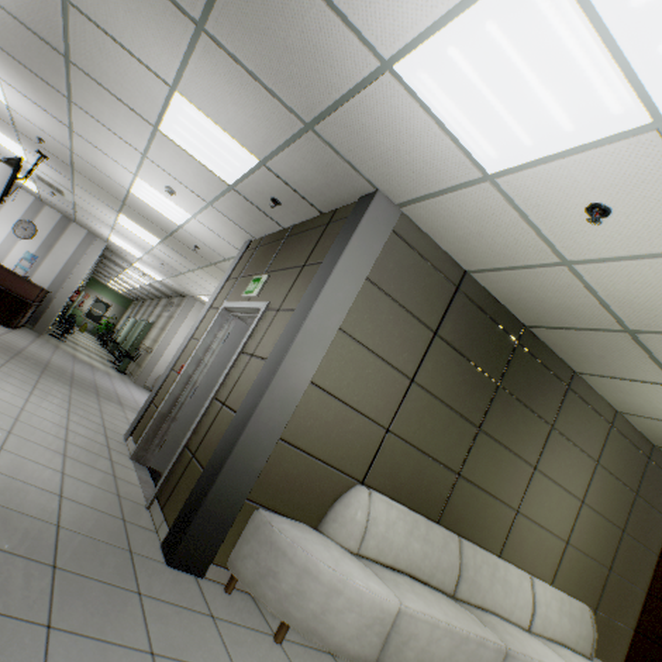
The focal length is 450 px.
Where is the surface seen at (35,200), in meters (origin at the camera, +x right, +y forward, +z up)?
(-8.52, 12.42, 3.76)

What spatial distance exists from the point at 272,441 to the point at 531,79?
2798 mm

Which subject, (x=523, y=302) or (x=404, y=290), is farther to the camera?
(x=523, y=302)

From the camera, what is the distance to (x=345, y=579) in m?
2.97

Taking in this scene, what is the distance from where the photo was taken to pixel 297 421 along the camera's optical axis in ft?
11.7

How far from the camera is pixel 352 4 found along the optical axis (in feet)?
7.75

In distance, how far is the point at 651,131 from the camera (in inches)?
89.1

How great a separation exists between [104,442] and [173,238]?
479cm

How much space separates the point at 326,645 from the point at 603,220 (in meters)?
3.20

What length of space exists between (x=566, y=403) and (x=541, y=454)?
2.18ft

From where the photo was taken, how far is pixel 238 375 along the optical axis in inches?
160

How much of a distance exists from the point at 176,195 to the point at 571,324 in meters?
5.28

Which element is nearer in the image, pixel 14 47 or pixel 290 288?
pixel 290 288

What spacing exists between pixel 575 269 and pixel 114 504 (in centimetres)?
409

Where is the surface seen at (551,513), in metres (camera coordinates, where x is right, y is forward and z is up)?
(2.43, 5.21, -2.02)

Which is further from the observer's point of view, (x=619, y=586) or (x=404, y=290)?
(x=619, y=586)

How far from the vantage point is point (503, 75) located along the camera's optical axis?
92.2 inches

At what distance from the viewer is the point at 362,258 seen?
3762 mm

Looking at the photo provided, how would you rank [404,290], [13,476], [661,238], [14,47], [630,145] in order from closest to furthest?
1. [630,145]
2. [661,238]
3. [13,476]
4. [404,290]
5. [14,47]

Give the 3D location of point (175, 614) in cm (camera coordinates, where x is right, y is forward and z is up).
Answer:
(-90, 256, -162)

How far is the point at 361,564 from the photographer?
3.31m

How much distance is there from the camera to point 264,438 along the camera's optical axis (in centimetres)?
340

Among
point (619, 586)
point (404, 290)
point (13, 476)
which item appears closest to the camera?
point (13, 476)
